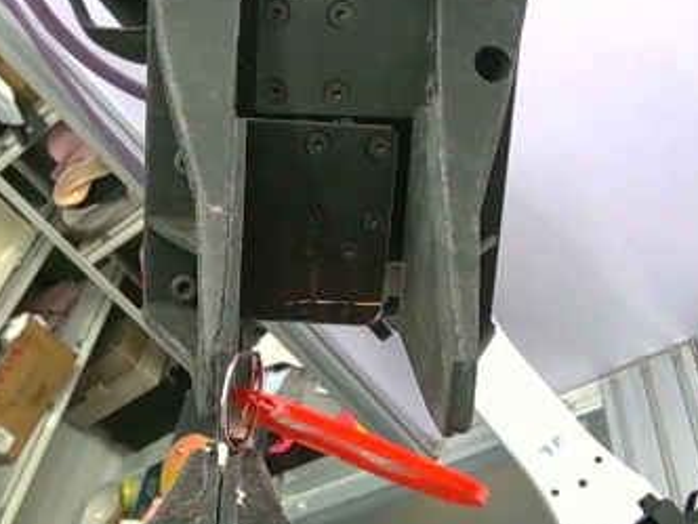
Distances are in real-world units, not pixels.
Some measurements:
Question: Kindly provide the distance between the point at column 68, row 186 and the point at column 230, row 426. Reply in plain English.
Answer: I'd say 230.7cm.

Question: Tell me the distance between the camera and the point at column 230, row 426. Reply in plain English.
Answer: Around 13.5cm.

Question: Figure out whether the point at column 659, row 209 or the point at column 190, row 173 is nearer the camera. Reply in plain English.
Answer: The point at column 190, row 173 sits closer.

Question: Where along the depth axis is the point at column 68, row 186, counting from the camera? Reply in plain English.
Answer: It's roughly 229.6cm from the lens.

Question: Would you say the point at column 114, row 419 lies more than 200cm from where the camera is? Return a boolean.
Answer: true

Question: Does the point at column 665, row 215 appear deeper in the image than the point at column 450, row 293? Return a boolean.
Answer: true

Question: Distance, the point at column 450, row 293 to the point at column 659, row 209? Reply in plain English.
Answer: roughly 63.5cm

